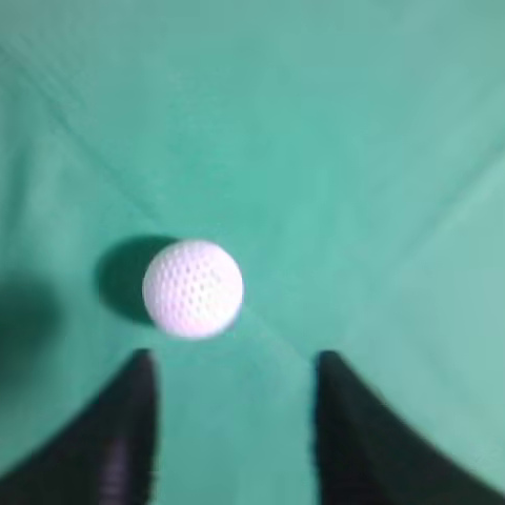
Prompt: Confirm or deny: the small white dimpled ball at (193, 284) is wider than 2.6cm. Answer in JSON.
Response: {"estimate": true}

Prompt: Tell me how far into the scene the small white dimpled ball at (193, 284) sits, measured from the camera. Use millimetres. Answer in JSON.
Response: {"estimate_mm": 189}

